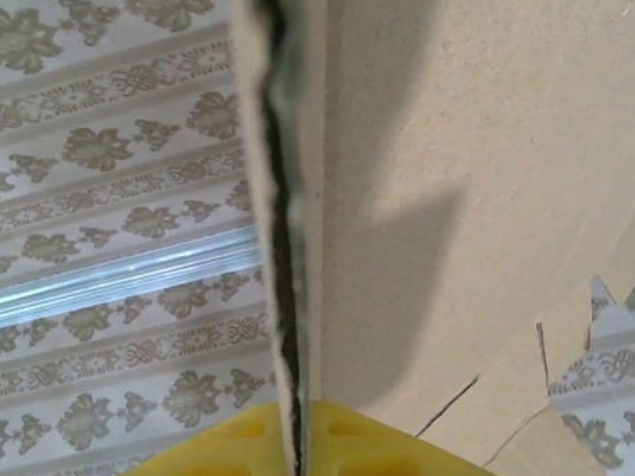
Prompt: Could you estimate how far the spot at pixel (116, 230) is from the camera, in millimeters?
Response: 666mm.

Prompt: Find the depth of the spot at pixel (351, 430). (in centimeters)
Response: 8.1cm.

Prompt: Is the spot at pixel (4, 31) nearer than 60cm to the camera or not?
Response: Yes.

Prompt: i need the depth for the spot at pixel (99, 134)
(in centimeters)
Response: 53.2cm.

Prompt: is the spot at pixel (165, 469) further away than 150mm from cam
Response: No.

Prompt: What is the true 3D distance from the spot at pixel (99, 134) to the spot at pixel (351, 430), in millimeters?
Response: 521mm.

